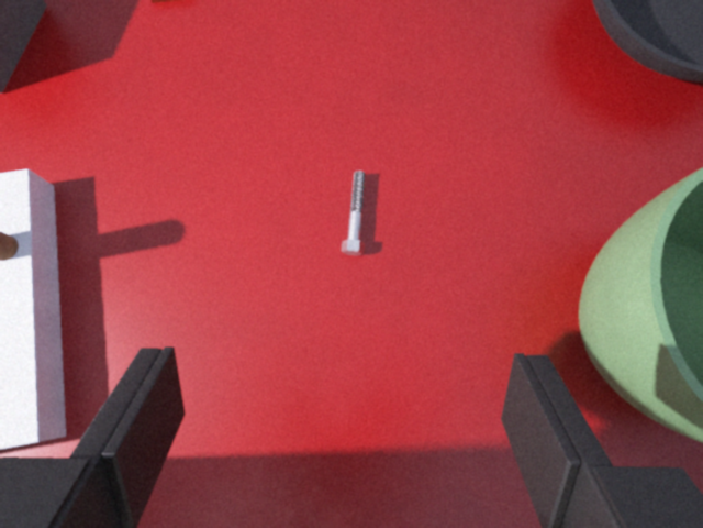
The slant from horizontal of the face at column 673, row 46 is 0°.
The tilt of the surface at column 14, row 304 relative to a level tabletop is 0°.
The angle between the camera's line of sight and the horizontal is 77°.
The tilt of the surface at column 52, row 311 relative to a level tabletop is 90°.
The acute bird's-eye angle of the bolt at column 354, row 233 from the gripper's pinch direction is 86°.
